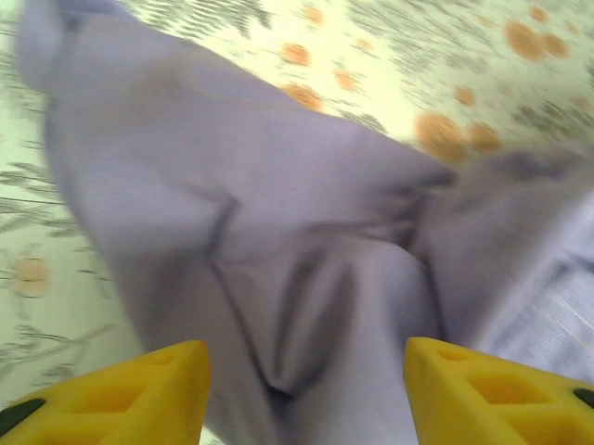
depth from camera for the surface at (x=368, y=416)
(Unit: mm) Leave out the unit.
=> 126
Quick one: depth of the surface at (x=24, y=185) (mm)? Leave out the unit.
=> 164
So how far away from us is the surface at (x=277, y=129) in this picture (mm)? Leave out the unit.
=> 176
Along the viewing direction, how far away is the surface at (x=550, y=336) (mm)? Leave out the unit.
=> 124
Work out how far the surface at (x=368, y=416) is from the surface at (x=550, y=336). (Unit: mm) Leave out the unit.
=> 70
